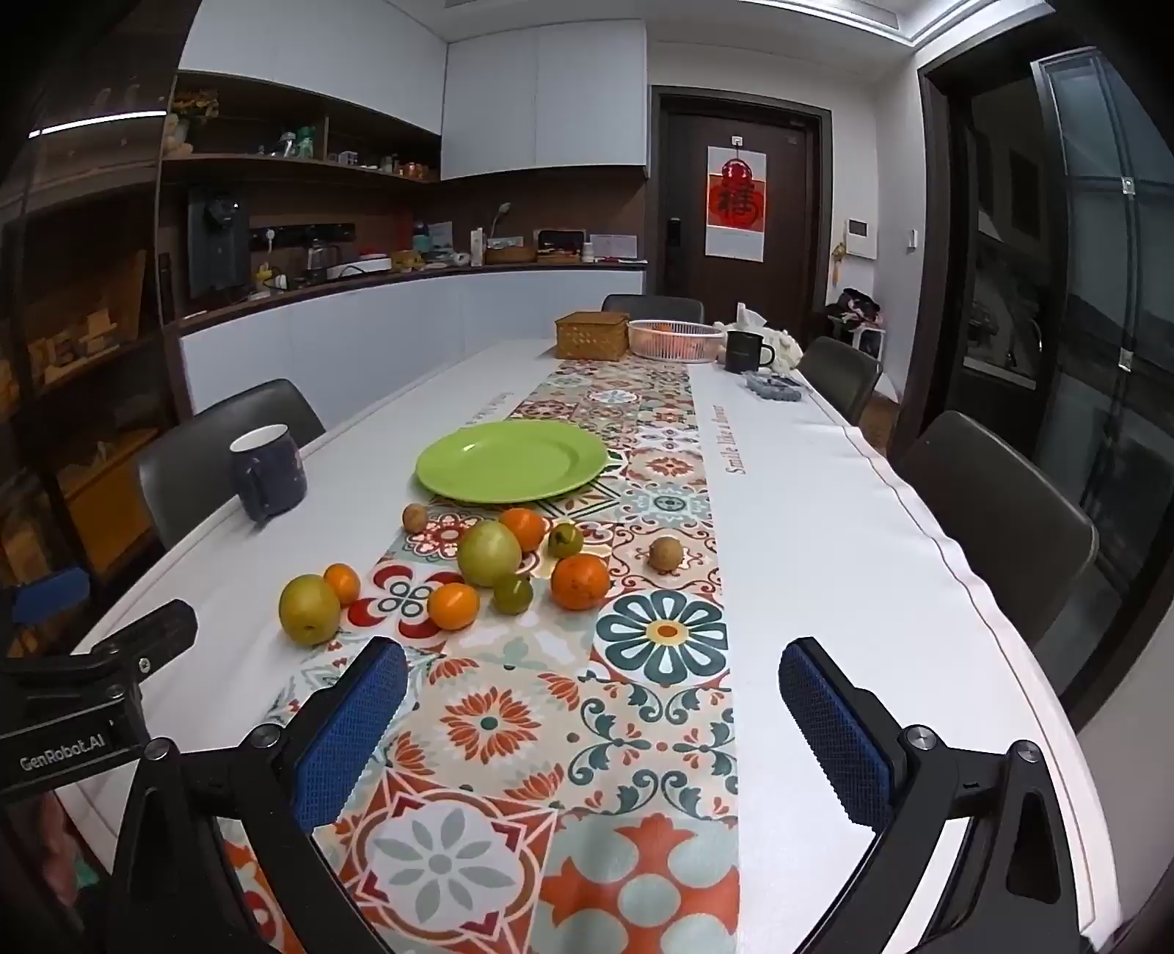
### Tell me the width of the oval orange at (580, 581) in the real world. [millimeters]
around 41 mm

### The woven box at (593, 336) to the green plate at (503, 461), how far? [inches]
around 24.5 in

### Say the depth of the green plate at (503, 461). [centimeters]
around 52.9 cm

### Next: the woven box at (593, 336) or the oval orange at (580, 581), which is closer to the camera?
the oval orange

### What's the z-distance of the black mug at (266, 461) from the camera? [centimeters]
around 39.6 cm

